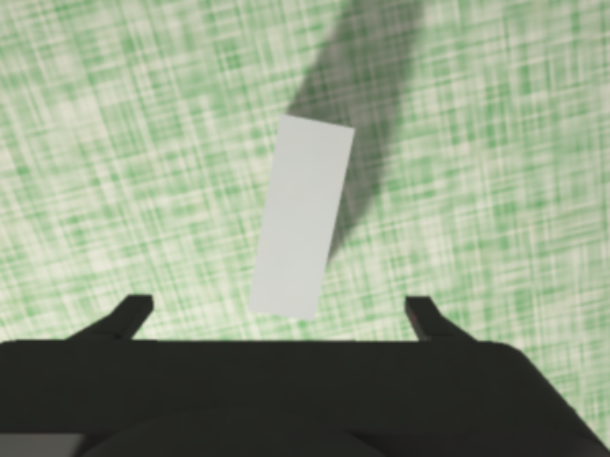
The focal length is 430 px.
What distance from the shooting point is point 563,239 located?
345mm

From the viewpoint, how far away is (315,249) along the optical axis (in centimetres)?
28.3

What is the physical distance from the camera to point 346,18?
0.995 ft

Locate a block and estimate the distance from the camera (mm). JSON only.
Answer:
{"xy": [299, 217], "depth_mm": 277}

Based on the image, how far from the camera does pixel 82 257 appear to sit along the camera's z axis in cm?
34.5

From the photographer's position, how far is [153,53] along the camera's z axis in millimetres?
308

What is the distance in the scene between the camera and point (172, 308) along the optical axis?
0.357 m

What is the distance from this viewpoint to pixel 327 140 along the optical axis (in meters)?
0.265
